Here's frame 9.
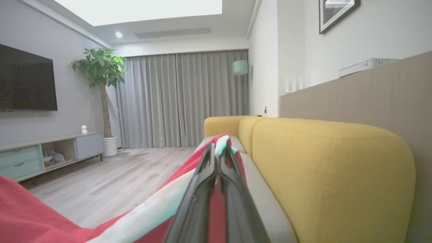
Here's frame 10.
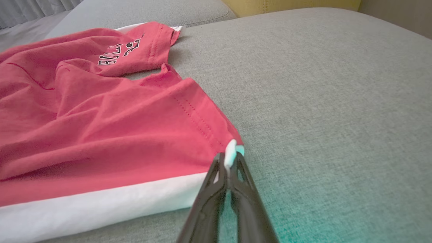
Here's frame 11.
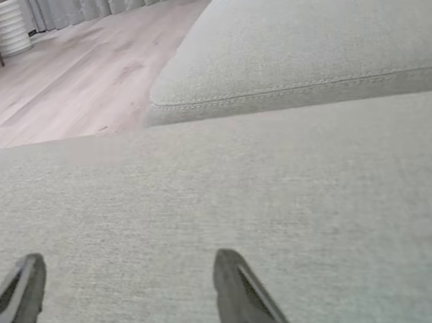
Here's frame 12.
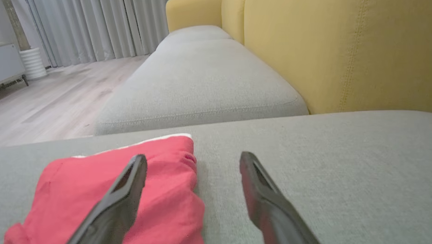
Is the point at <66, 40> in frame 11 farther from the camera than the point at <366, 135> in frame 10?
Yes
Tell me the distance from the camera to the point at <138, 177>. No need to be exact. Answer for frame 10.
About 0.1 m
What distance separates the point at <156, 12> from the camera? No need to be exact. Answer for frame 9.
About 2.5 m
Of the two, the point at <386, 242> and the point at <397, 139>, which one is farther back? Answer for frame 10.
The point at <397, 139>
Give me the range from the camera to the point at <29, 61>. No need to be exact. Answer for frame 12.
About 2.6 m
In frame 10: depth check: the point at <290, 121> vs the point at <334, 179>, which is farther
The point at <290, 121>
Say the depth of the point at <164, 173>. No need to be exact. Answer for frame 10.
About 0.1 m
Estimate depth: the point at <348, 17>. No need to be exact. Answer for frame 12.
About 0.5 m
